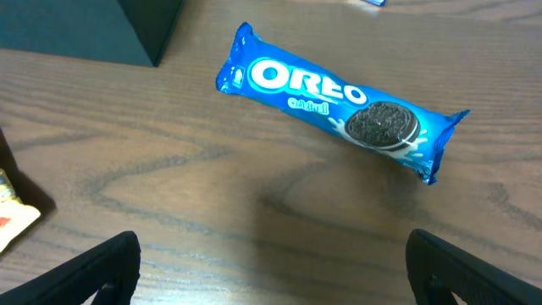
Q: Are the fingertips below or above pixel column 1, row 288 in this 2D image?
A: above
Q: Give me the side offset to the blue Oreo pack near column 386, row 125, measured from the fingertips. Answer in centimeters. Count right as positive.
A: 7.9
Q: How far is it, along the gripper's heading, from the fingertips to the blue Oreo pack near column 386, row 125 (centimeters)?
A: 10.5
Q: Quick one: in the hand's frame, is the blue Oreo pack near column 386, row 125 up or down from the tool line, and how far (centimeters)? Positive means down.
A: -1.0
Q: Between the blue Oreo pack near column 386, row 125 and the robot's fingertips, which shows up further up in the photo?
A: the blue Oreo pack near column 386, row 125
